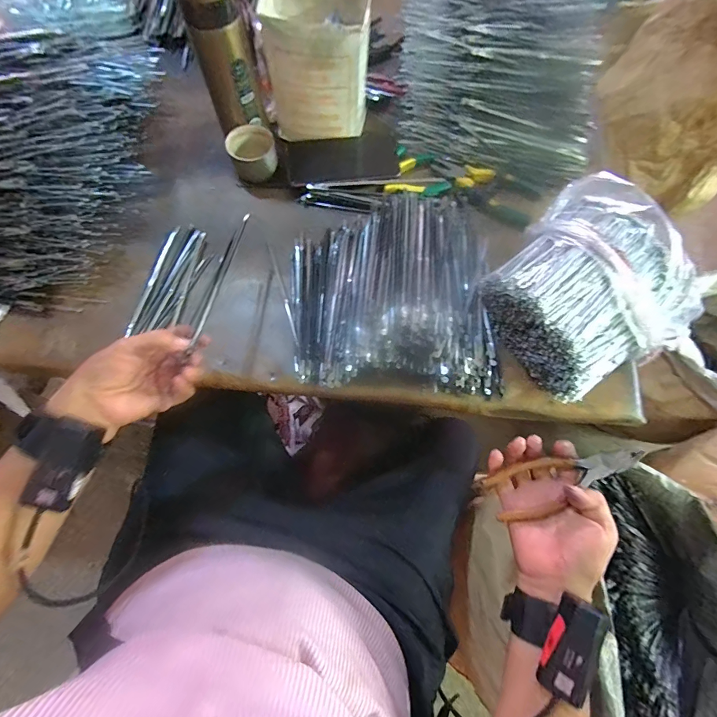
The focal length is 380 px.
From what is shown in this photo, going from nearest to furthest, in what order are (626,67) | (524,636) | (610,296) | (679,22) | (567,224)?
(524,636), (610,296), (567,224), (679,22), (626,67)

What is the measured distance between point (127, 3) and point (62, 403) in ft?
2.130

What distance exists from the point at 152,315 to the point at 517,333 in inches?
17.39

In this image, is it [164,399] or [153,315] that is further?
[153,315]

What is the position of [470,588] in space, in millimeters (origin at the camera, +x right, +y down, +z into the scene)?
(184, 376, 623)

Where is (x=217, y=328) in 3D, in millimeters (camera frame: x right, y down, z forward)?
(-180, -39, 484)

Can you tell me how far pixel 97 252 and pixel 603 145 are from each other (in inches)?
44.14

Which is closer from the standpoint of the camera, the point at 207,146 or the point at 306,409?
the point at 207,146

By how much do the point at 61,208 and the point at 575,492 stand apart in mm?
627

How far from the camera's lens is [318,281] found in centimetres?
48.5

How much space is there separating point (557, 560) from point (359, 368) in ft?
0.847

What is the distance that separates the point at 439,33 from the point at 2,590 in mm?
752

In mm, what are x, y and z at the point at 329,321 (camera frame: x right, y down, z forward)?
(-34, -44, 454)

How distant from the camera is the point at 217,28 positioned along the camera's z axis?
0.412 metres

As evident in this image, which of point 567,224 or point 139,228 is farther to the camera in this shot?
point 139,228

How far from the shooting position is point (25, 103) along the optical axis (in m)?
0.414

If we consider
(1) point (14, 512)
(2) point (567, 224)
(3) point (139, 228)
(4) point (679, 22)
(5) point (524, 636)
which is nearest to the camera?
(1) point (14, 512)

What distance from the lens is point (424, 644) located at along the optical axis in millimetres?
418

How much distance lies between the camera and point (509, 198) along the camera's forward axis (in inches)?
21.22

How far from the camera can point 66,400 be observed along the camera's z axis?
322 millimetres

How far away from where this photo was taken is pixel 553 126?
20.55 inches

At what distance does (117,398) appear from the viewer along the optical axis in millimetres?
339

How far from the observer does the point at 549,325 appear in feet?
1.279
